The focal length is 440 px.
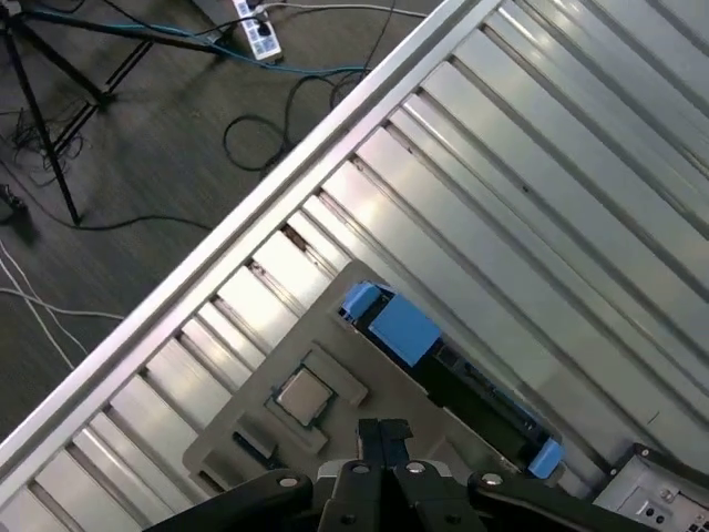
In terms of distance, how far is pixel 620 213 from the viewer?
0.363m

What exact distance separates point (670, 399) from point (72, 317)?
131.3cm

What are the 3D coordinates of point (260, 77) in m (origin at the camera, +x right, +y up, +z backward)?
(-0.257, 0.547, -1.236)

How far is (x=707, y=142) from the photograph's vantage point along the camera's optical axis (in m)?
0.367

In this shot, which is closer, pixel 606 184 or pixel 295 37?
pixel 606 184

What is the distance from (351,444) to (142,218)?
3.537 feet

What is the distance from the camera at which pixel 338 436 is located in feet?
1.095

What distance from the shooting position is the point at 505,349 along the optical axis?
0.352 metres

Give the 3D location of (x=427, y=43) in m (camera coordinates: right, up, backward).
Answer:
(0.064, 0.192, -0.370)

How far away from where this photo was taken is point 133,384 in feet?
1.131

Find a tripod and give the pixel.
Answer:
(45,122)

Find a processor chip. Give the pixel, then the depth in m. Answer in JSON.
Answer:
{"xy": [301, 396], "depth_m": 0.328}

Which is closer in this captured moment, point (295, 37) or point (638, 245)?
point (638, 245)

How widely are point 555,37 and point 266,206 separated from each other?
28.6 cm

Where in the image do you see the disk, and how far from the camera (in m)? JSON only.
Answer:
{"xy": [443, 372], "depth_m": 0.194}

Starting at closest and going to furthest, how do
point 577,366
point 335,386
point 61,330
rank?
point 335,386, point 577,366, point 61,330

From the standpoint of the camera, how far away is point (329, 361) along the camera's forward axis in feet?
1.080

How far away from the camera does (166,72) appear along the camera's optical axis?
1.228 metres

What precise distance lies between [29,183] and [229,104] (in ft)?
1.937

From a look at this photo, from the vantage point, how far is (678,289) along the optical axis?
0.358 m
